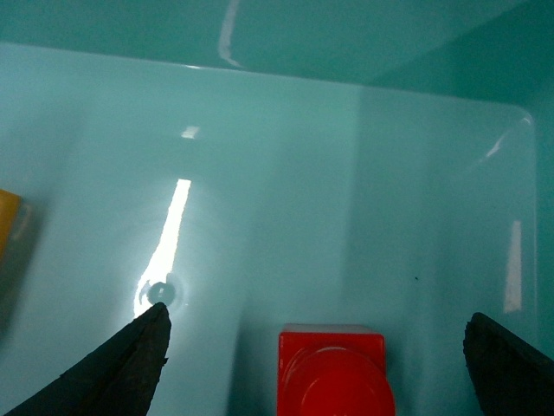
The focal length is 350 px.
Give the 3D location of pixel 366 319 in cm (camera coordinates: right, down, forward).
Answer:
(3.4, 4.1, 13.9)

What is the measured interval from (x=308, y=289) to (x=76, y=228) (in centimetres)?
10.4

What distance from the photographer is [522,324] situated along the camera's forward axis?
0.452 ft

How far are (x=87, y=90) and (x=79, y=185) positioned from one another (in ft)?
0.156

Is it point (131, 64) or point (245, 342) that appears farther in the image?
point (131, 64)

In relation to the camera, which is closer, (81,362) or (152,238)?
(81,362)

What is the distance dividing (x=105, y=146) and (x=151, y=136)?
0.072ft

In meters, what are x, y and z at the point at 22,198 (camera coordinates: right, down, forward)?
(-0.116, -0.008, 0.155)

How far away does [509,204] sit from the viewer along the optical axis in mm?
147

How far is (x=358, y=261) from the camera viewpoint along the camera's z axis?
144 millimetres

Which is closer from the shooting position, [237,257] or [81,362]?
[81,362]

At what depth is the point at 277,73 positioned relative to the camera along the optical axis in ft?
0.524

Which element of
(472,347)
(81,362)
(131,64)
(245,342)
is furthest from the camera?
(131,64)

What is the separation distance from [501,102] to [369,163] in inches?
2.60

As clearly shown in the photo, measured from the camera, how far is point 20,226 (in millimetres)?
151

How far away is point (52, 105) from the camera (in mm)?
166

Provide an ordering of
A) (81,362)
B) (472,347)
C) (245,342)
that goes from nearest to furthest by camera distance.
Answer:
(81,362)
(472,347)
(245,342)

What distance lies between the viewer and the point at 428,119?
155mm

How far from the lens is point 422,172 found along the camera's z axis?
151 millimetres

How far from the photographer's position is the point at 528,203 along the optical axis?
0.146 meters

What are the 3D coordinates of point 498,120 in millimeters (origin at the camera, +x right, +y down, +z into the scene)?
(97, -43, 154)

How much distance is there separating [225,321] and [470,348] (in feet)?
0.287

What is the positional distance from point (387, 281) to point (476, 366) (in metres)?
0.052
